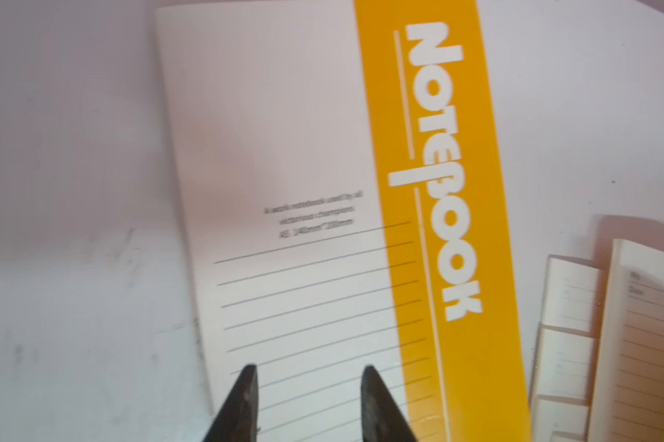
Ignoring sideways offset, the closed notebook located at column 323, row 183 is ahead of the fingertips along the gripper's axis by 77 mm.
Before approaching the closed notebook, the arm must first move 7 mm right and 20 mm up.
